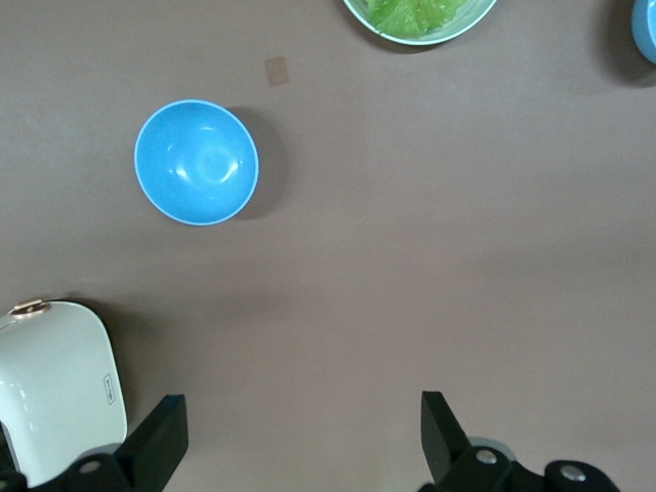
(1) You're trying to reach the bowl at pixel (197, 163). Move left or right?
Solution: Going by the photo, left.
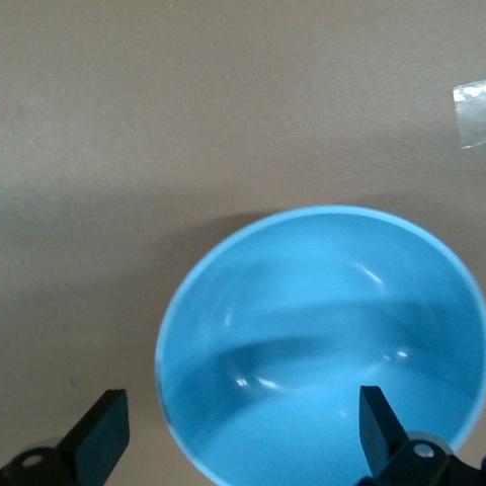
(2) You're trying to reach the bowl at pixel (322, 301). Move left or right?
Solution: Going by the photo, right.
